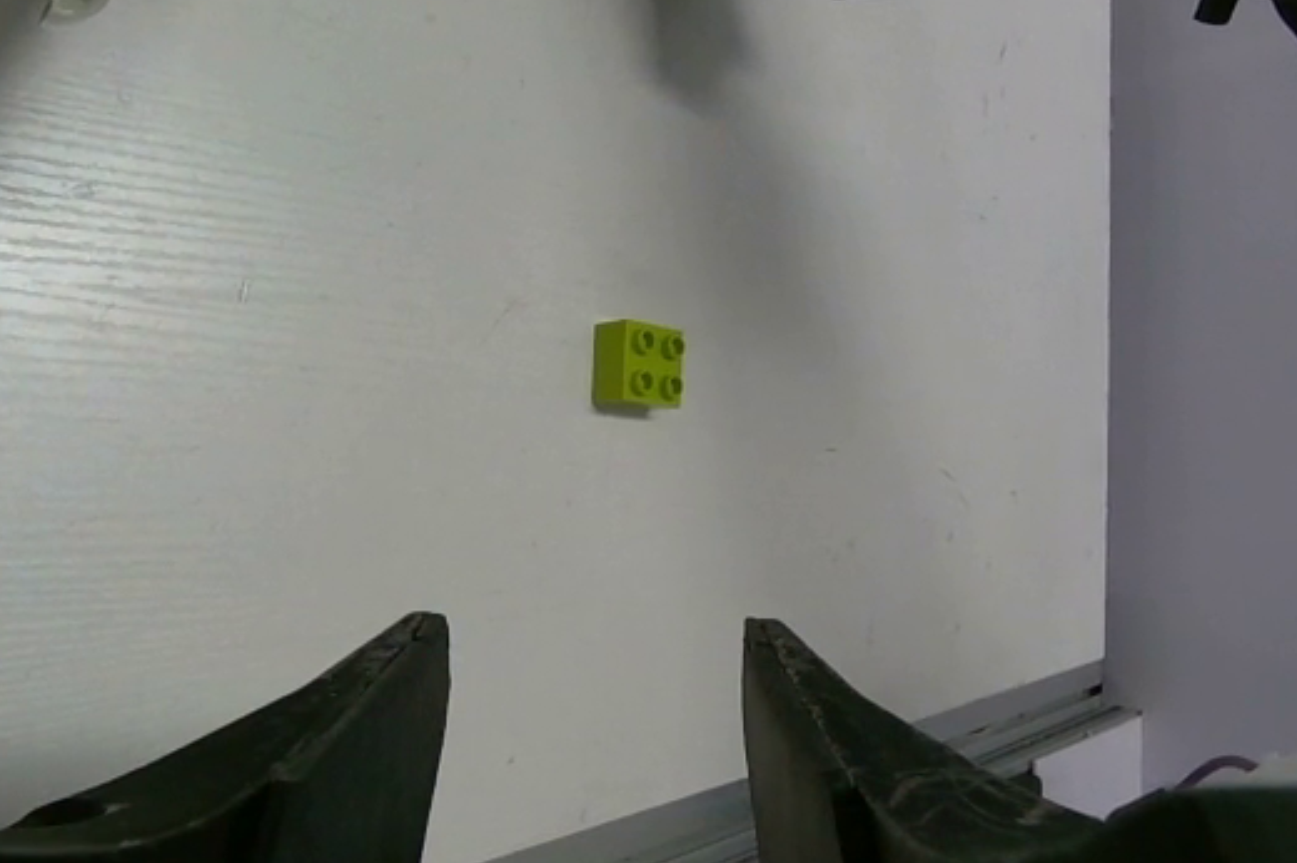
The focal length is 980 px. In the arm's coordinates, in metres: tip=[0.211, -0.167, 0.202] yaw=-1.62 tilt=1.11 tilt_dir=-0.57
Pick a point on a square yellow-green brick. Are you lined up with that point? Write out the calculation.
Square yellow-green brick: at (637, 370)
Where the gripper would land, going straight down: (157, 587)
Gap right in the picture ≈ 0.170 m
Gap up in the picture ≈ 0.079 m
Picture right, in the arm's axes = (cos(yaw), sin(yaw)) = (cos(-1.62), sin(-1.62)) = (-0.049, -0.999)
Picture up, in the arm's axes = (-sin(yaw), cos(yaw)) = (0.999, -0.049)
Move = gap right * picture right + gap up * picture up = 0.170 * (-0.049, -0.999) + 0.079 * (0.999, -0.049) = (0.071, -0.174) m
Goal = tip + move = (0.211, -0.167) + (0.071, -0.174) = (0.282, -0.341) m
Distance to move = sqrt(0.071^2 + (-0.174)^2) = 0.188 m
Lined up (within 0.02 m)? 0.188 >= 0.02, so no
